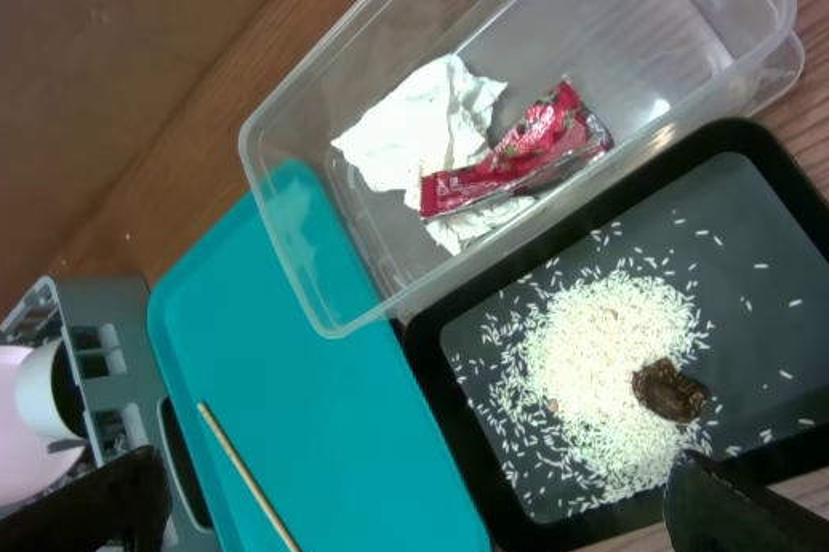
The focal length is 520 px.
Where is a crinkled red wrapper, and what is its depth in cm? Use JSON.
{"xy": [559, 133], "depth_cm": 35.1}
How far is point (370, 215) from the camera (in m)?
0.455
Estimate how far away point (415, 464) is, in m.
0.431
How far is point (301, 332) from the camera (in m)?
0.498
